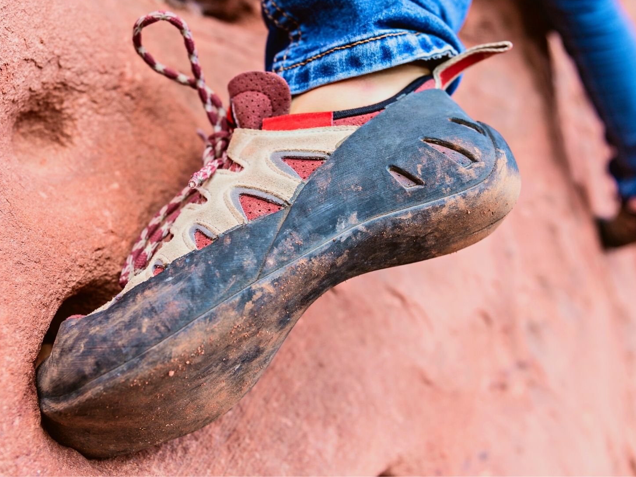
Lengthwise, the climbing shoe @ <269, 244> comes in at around 26.7 cm.
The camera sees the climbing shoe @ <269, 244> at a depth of 31.7 cm.
